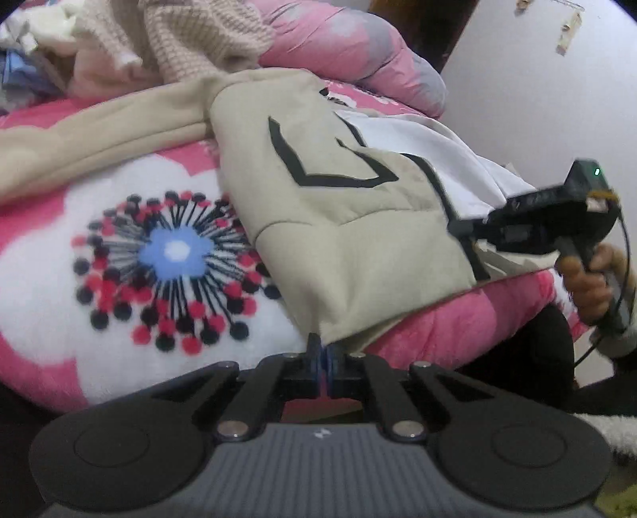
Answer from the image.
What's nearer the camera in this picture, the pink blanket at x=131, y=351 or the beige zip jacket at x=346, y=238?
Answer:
the pink blanket
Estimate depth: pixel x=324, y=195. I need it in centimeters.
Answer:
23.6 cm
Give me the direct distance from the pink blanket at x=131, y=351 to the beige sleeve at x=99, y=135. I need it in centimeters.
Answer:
19.6 cm
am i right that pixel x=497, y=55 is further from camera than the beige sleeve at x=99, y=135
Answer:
yes
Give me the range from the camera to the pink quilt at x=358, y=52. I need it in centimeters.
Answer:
68.5 cm
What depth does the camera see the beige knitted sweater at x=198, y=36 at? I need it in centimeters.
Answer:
30.2 cm
